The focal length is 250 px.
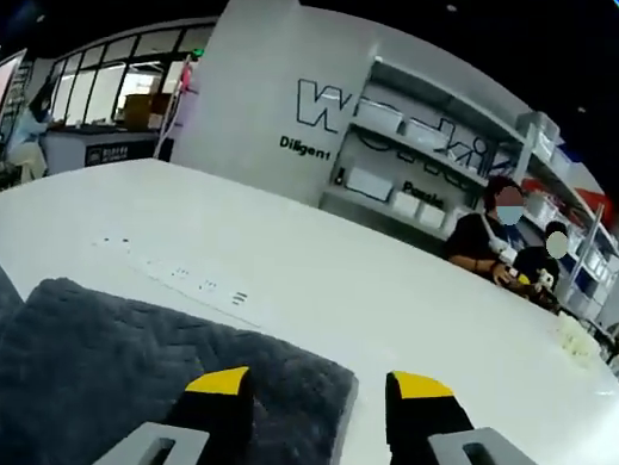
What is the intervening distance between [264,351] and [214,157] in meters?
2.573

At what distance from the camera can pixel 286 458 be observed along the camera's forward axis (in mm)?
123

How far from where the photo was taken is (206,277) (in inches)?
12.02

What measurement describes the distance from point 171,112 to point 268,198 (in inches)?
85.08

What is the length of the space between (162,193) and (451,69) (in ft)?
9.364

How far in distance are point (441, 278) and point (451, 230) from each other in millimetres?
1706

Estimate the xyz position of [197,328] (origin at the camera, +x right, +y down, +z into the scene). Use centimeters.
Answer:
(-9.7, 8.0, 19.1)

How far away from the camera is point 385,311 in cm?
36.9

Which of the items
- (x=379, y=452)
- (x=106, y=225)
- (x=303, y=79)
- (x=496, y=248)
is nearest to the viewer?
(x=379, y=452)

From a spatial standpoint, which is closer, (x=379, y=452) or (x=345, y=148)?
(x=379, y=452)

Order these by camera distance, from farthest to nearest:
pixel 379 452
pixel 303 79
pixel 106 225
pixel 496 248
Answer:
pixel 303 79, pixel 496 248, pixel 106 225, pixel 379 452

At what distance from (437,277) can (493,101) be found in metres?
2.663

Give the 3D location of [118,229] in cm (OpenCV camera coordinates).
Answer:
(-31.0, -1.4, 32.6)

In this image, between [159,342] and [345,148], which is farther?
[345,148]

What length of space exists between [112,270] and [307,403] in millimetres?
271

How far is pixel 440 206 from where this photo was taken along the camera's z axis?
7.779ft

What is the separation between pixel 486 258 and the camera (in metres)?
0.978

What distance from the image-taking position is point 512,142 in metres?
1.699

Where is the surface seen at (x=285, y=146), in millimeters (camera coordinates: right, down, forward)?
(-237, -867, 2414)

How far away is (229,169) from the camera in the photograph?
2475 millimetres

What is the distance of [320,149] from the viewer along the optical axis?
2395mm

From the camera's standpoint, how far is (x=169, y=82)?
8.777 ft
